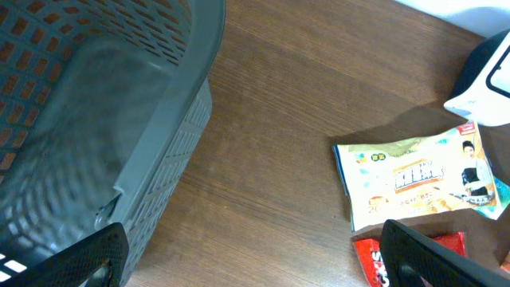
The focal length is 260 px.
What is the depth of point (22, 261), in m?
0.377
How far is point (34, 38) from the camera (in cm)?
32.7
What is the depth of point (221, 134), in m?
0.424
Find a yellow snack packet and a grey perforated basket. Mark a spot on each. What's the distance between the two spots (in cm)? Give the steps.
Yellow snack packet: pixel (417, 176), depth ≈ 38.6 cm
Grey perforated basket: pixel (107, 59), depth ≈ 40.3 cm
Difference in the image plane ≈ 51.0 cm
Depth difference = 40.3 - 38.6 = 1.7 cm
Total distance = √(difference in the image plane² + depth difference²) = √(51.0² + 1.7²) = 51.0 cm
